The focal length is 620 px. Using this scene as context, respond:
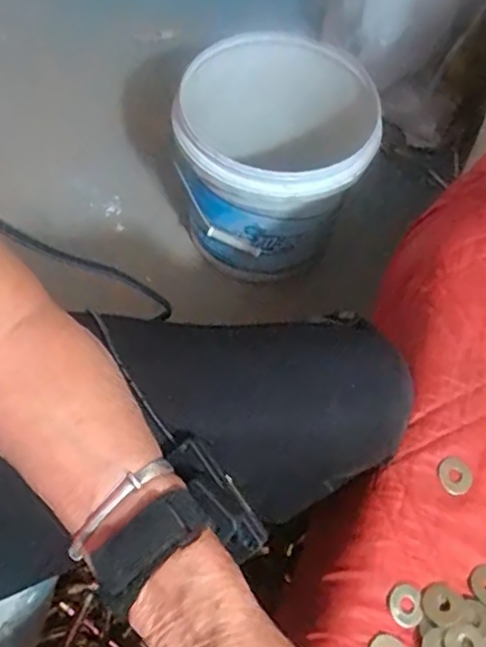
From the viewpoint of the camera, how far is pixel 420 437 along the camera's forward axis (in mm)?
405

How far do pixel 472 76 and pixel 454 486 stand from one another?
2.620 feet

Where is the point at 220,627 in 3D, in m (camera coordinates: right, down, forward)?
(-0.010, 0.132, 0.277)

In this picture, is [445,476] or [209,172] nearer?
[445,476]

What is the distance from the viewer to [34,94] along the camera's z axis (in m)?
1.261

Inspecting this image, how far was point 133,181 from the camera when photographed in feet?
3.904

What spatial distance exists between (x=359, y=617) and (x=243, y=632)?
0.111 metres

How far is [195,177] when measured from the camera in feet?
2.624

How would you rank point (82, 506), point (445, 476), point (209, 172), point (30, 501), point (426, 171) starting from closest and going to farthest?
1. point (82, 506)
2. point (445, 476)
3. point (30, 501)
4. point (209, 172)
5. point (426, 171)

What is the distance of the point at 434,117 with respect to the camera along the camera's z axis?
104.8cm

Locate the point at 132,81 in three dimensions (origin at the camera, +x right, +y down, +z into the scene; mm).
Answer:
(-217, -475, 1195)

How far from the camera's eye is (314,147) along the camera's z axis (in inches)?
35.60

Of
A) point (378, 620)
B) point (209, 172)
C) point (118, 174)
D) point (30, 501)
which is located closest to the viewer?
point (378, 620)

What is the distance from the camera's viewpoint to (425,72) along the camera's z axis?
1.042 m

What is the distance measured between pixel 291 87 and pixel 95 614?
0.709 m

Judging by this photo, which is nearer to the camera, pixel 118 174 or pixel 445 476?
pixel 445 476

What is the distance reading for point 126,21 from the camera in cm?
123.6

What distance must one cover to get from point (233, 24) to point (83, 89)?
364 millimetres

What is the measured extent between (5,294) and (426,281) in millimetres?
309

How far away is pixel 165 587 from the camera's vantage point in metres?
0.293

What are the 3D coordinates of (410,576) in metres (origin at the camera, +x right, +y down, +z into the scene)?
(0.097, 0.147, 0.371)

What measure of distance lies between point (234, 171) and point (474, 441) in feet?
1.439

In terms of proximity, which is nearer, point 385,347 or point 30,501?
point 385,347
